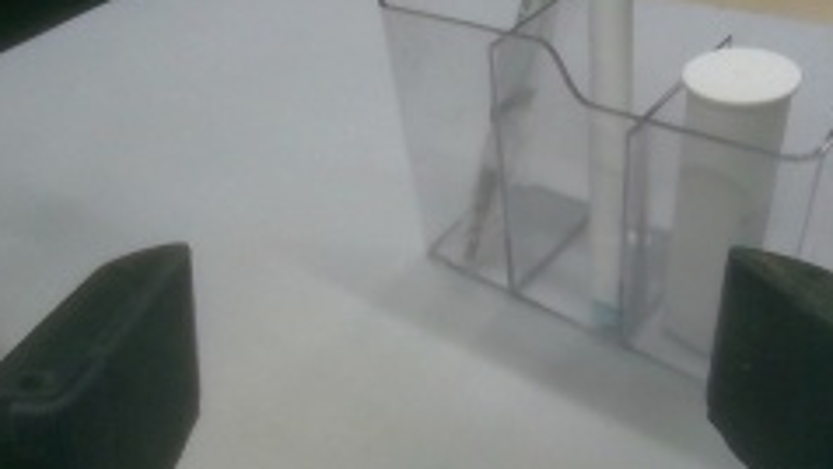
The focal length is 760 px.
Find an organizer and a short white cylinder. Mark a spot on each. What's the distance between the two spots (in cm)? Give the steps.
Organizer: at (505, 124), depth ~ 21.9 cm
Short white cylinder: at (743, 82), depth ~ 18.2 cm
Offset in the image plane ~ 5.1 cm
Depth offset = 21.9 - 18.2 = 3.7 cm
Total distance = sqrt(offset in the image plane**2 + depth offset**2) = sqrt(5.1**2 + 3.7**2) = 6.3 cm
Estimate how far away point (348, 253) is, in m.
0.299
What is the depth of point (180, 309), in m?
0.088
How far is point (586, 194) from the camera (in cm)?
21.4
